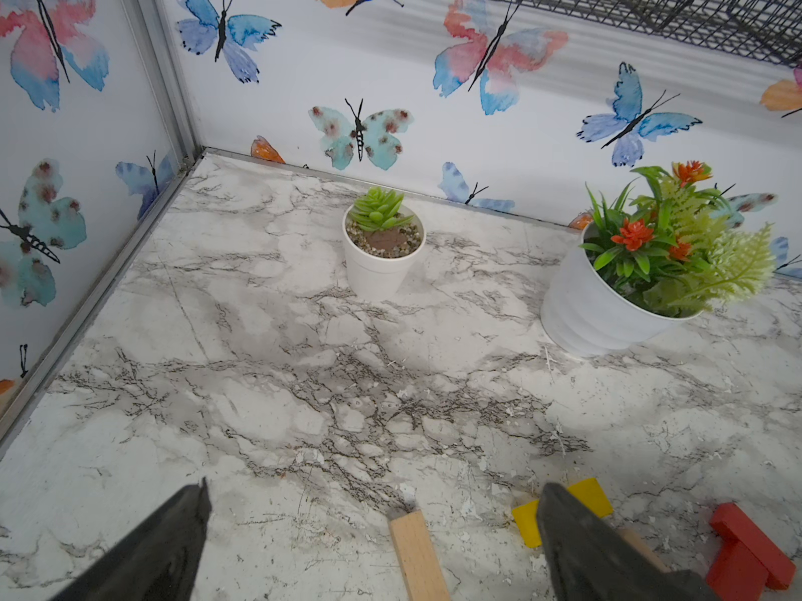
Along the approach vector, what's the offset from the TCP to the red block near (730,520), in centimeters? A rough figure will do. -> 14 cm.
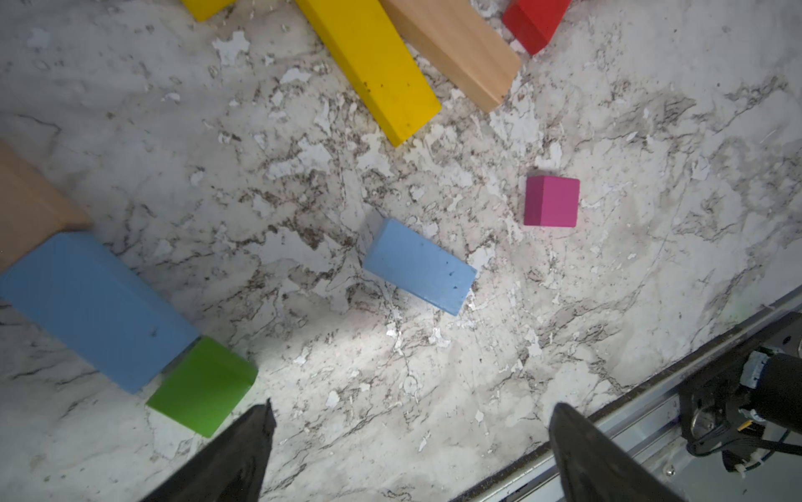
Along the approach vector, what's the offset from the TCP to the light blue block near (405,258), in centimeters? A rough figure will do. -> 7 cm.
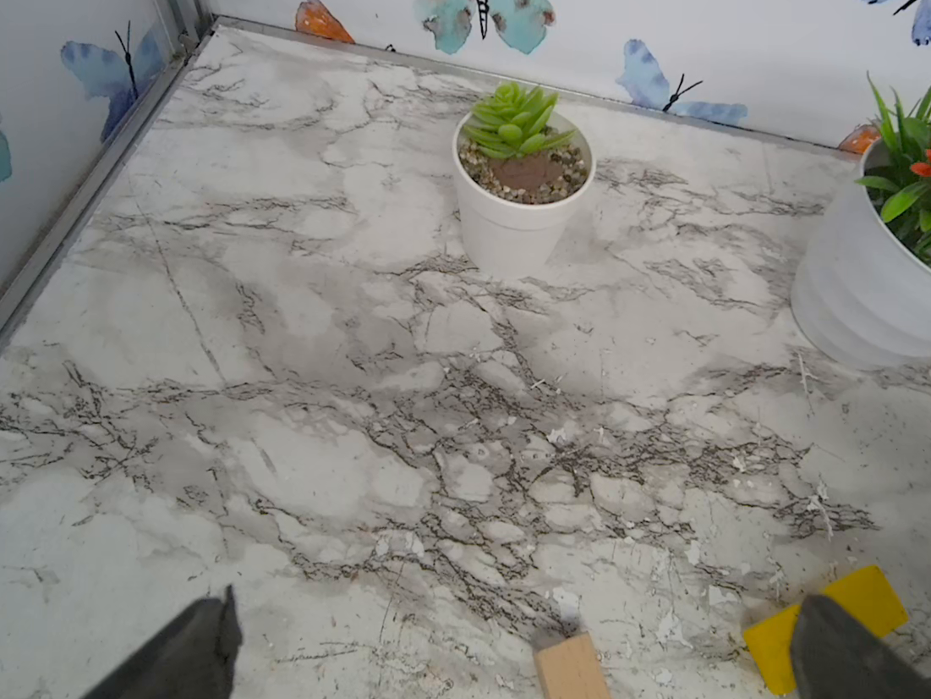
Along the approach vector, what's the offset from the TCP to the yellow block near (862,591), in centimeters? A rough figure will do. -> 15 cm.
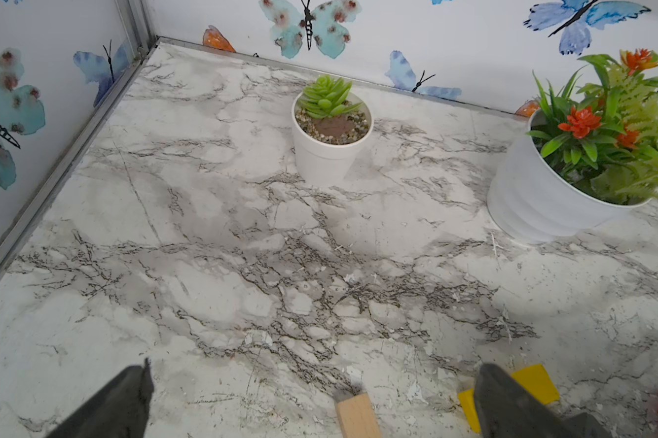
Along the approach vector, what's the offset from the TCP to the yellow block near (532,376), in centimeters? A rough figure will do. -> 14 cm.
